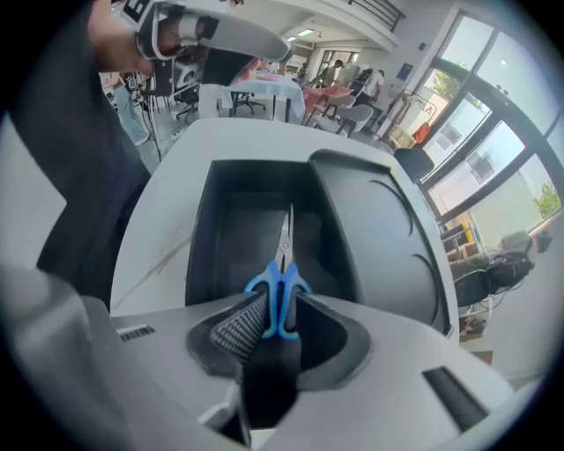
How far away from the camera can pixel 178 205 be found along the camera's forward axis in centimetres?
16.0

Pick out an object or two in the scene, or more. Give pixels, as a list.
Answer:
- scissors [279, 295]

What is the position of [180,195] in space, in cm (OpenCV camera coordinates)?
(-15.6, -4.7, 16.7)

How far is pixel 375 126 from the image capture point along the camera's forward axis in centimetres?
246.2

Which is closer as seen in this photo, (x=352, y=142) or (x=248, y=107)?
(x=352, y=142)

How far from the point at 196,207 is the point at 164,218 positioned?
0.050 metres

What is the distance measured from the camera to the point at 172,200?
162 mm

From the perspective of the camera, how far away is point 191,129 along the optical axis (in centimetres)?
24.8

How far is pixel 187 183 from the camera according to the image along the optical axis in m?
0.178

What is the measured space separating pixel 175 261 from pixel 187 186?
116 mm

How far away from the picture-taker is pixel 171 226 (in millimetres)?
146

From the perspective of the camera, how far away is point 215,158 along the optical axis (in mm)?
211

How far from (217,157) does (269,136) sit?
13.5 centimetres

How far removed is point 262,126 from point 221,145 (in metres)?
0.130

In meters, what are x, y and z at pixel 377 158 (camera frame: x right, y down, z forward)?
(0.299, -0.219, 0.350)

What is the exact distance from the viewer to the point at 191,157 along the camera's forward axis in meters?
0.204

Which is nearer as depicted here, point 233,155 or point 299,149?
point 233,155

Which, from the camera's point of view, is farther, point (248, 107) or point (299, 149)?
point (248, 107)
